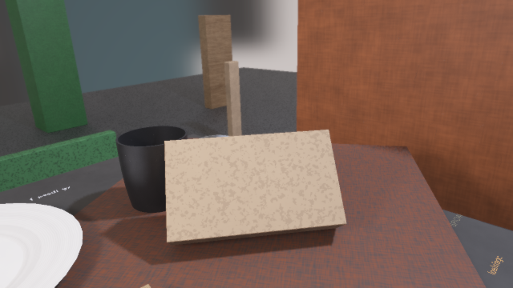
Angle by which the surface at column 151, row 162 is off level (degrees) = 89
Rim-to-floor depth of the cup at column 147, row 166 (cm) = 8
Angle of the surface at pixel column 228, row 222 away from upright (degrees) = 39
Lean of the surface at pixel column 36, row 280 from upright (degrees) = 81
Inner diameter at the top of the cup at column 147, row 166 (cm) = 8
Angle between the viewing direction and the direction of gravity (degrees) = 71
